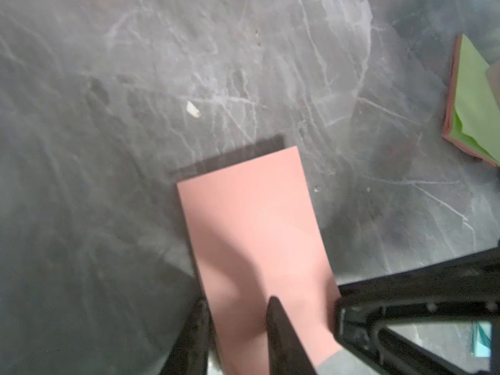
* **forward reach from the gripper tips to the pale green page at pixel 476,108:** 0.13 m
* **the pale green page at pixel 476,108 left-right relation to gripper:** right
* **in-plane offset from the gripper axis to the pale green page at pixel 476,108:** 0.18 m to the right and 0.03 m up
